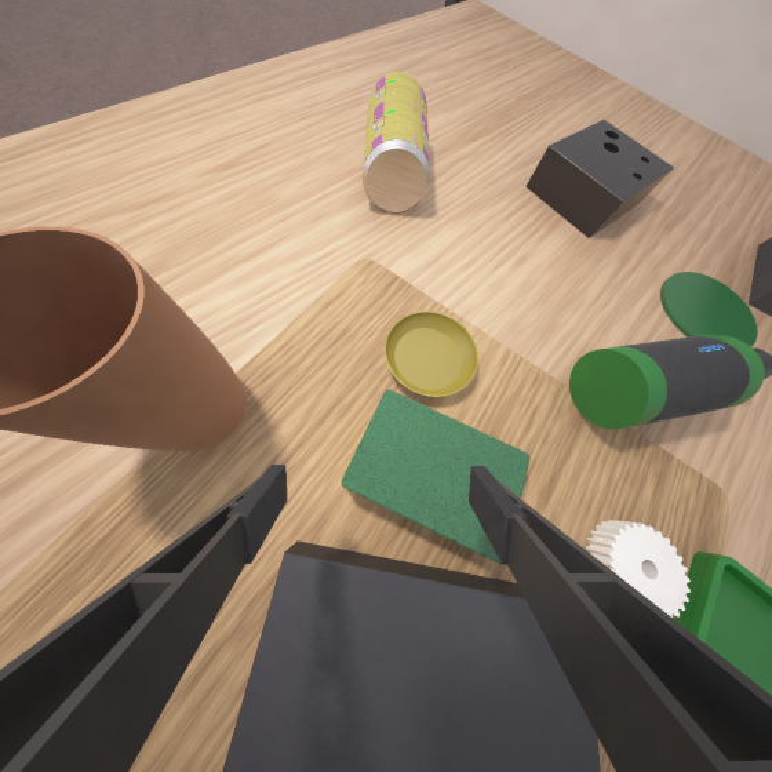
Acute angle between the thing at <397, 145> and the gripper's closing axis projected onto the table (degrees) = 89
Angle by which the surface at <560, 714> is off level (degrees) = 0
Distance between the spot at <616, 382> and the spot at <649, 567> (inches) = 4.9
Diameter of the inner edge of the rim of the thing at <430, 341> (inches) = 3.0
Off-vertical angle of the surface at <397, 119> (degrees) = 84
